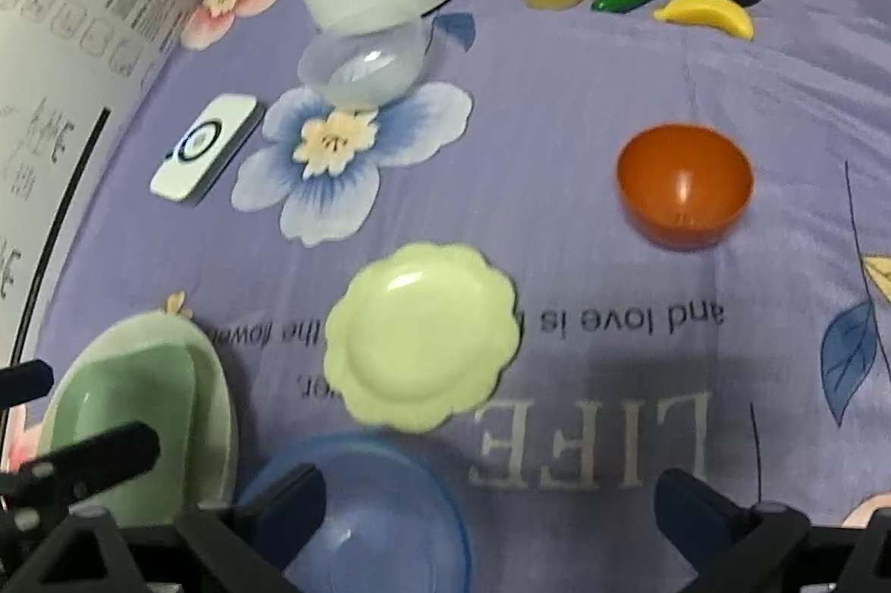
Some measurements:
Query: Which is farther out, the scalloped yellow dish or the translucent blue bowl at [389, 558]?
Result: The scalloped yellow dish is farther.
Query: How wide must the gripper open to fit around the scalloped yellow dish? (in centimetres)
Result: Somewhere near 10.0 centimetres.
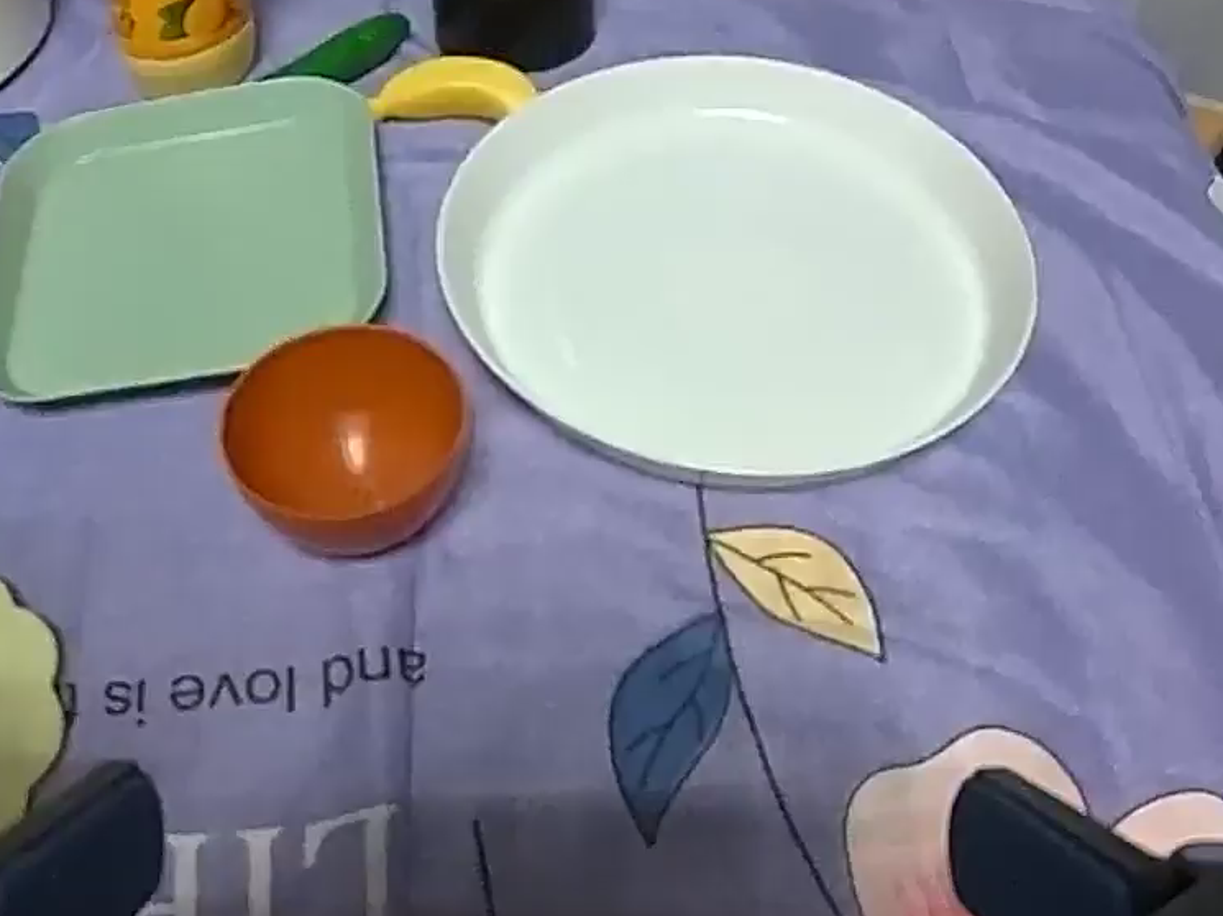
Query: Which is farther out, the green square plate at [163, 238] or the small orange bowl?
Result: The green square plate is farther.
